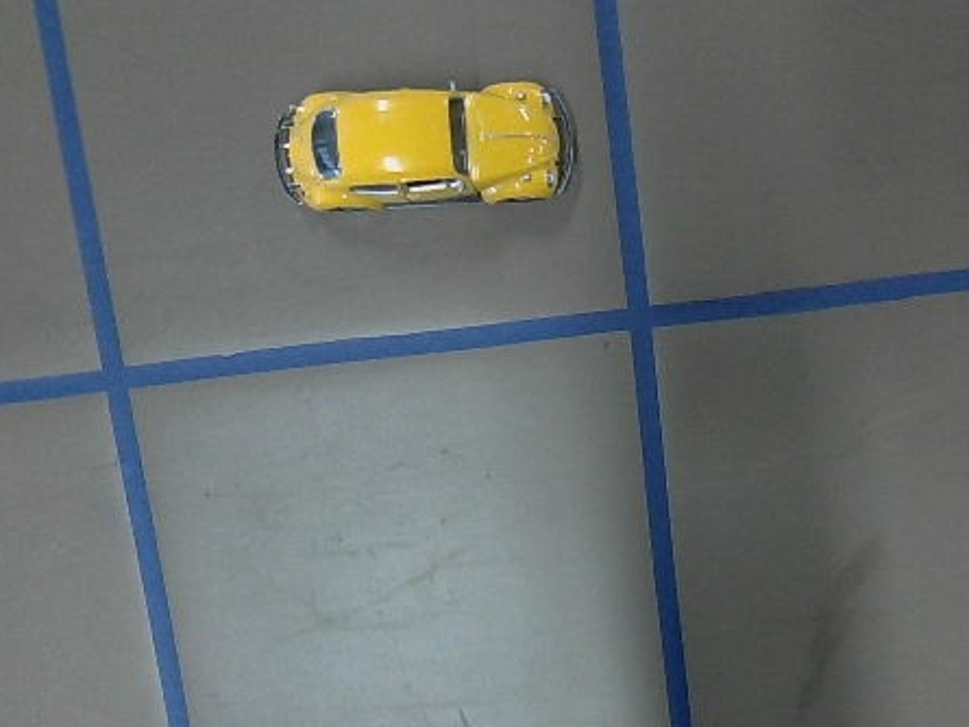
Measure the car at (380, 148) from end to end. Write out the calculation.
Physical size ~ 12.7 cm
Edges: (275, 155), (575, 138)
Size in the image = sqrt((575 - 275)**2 + (155 - 138)**2) = 300 px
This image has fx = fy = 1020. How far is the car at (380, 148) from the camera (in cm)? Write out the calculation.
Depth = focal length * physical size / size in the image = 1020 * 12.7 / 300 = 43.2 cm
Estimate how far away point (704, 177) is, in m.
0.45
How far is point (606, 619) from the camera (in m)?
0.48
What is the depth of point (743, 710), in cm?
49.1
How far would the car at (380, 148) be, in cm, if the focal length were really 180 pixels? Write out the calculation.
Depth = focal length * physical size / size in the image = 180 * 12.7 / 300 = 7.6 cm
